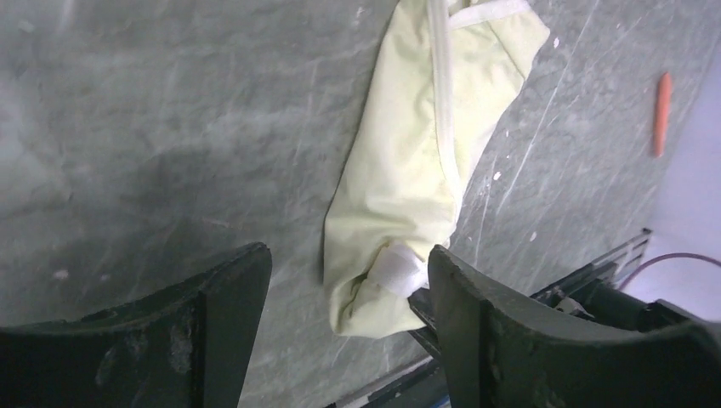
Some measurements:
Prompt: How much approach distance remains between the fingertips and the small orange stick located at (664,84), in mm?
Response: ~276 mm

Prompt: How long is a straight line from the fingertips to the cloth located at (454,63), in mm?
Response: ~100 mm

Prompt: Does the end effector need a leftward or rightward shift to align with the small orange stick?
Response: Right

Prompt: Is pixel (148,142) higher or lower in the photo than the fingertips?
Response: Higher

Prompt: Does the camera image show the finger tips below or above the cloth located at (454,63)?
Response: Below

